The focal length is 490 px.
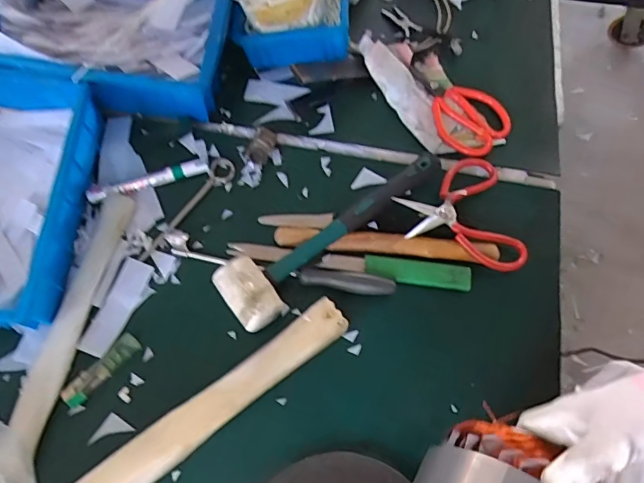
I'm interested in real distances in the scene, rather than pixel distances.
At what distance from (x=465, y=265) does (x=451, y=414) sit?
0.158 meters

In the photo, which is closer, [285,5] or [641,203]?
[285,5]

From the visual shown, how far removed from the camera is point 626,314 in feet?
4.165

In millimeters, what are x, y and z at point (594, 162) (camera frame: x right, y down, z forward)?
(785, -228, 1401)

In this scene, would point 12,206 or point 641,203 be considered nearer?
point 12,206

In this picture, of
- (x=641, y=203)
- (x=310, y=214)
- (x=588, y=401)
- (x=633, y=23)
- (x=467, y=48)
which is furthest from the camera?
(x=633, y=23)

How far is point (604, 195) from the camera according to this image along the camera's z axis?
1.350 meters

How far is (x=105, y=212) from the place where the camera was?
55.9cm

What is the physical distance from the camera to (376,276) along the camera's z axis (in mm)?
533

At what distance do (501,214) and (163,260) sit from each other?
390 mm

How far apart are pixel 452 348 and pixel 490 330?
46 mm

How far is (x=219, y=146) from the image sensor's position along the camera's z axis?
0.594m

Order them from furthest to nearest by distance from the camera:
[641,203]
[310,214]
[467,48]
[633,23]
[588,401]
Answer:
[633,23], [641,203], [467,48], [310,214], [588,401]

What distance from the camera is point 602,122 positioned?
57.20 inches

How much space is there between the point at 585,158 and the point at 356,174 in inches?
42.94

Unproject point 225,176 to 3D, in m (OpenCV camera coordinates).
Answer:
(-0.116, -0.079, 0.586)

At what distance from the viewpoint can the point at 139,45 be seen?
55.4cm

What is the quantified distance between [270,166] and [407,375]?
0.952 ft

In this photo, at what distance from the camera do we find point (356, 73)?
23.79 inches

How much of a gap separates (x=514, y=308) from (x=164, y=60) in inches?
18.83

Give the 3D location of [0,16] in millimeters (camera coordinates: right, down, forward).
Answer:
(-351, -247, 532)

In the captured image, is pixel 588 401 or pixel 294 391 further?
pixel 294 391

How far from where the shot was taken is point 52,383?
483mm
